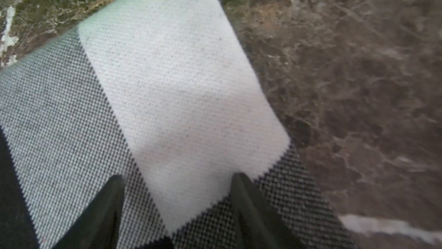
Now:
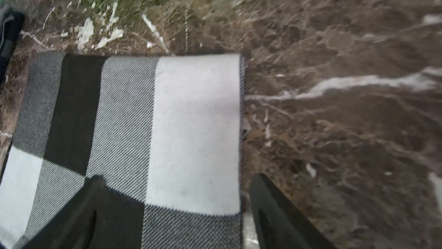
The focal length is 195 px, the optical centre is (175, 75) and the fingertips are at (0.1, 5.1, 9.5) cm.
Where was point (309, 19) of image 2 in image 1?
[324, 114]
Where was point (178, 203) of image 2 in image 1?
out of view
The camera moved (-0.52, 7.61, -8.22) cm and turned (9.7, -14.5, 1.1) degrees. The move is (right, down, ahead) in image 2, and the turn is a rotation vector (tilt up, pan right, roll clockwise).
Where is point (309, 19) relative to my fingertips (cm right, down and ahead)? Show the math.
In image 1: (324, 114)
Lens distortion: small
Corrected for the turn = (324, 114) rotated by (-9.7, 14.5, -1.1) degrees = (439, 163)
Disparity in y = 163 - 19 = 144 px
Pixels from centre = 163 - 75 = 88 px
Depth = (focal length × move down - pixels from centre × move ahead) / disparity = (195 × 7.61 - 88 × (-8.22)) / 144 = (1483.95 - (-723.36)) / 144 = 2207.31 / 144 = 15.3 cm
Right of the camera ≈ 10.5 cm
Down from the camera ≈ -4.1 cm
From the fingertips = (right, down, depth) - fingertips = (10.5, -4.1, 15.3) - (0.1, 5.1, 9.5) = (10.4, -9.2, 5.8) cm
Would the fingertips close on that exact spot? no
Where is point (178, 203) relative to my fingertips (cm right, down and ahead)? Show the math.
In image 1: out of view, so can't triangulate
Depth ≈ 15.5 cm
Right of the camera ≈ 0.3 cm
Down from the camera ≈ 9.5 cm
From the fingertips = (right, down, depth) - fingertips = (0.3, 9.5, 15.5) - (0.1, 5.1, 9.5) = (0.2, 4.4, 6.0) cm
Would the fingertips close on that exact spot? no
